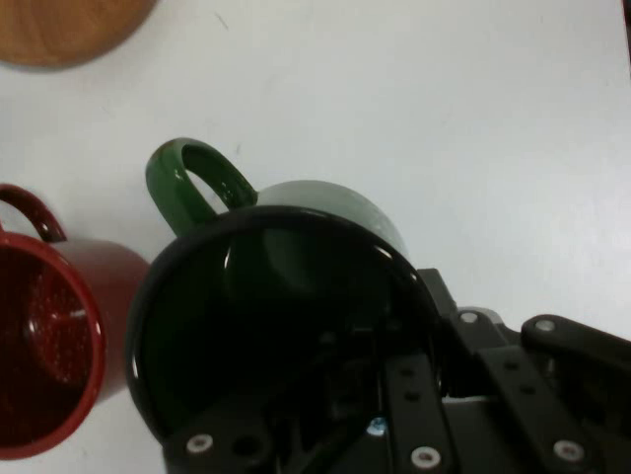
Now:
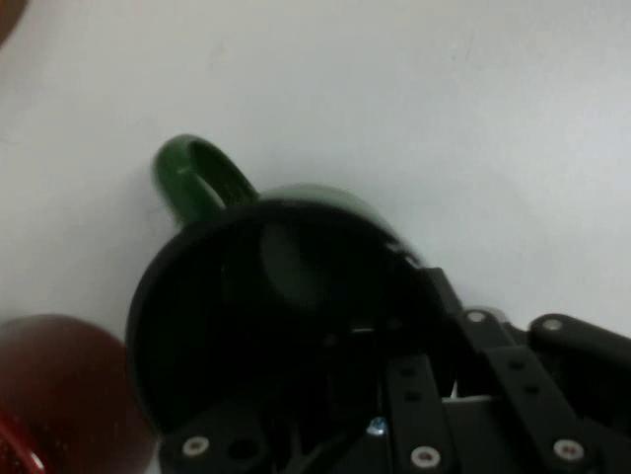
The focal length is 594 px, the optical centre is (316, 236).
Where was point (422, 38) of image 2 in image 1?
[419, 108]
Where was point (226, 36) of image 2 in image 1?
[284, 78]
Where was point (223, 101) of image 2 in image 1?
[272, 122]
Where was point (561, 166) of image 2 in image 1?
[497, 218]
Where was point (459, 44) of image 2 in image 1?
[444, 119]
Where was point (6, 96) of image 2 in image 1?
[123, 87]
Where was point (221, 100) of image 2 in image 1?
[271, 121]
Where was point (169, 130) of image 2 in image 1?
[230, 135]
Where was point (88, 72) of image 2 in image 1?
[183, 83]
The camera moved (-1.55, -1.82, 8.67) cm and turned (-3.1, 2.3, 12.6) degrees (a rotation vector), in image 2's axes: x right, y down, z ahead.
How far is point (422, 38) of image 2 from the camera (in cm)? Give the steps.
Same point in image 1: (419, 108)
Lens distortion: small
Without the rotation = (419, 108) rotated by (3.1, -2.3, -12.6) degrees = (362, 58)
Parallax in x = 362 − 422 = -60 px
Pixels from centre = 362 − 316 = 46 px
Depth = (focal length × move right − pixels from centre × move ahead) ÷ parallax = (594 × (-1.55) − 46 × 8.67) ÷ (-60) = (-920.7 − 398.82) ÷ (-60) = -1319.52 ÷ (-60) = 22.0 cm
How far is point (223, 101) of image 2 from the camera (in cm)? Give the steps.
Same point in image 1: (272, 122)
Lens distortion: small
Without the rotation = (272, 122) rotated by (3.1, -2.3, -12.6) degrees = (220, 103)
Parallax in x = 220 − 223 = -3 px, too small to triangulate
Estimated depth ≈ 22.8 cm
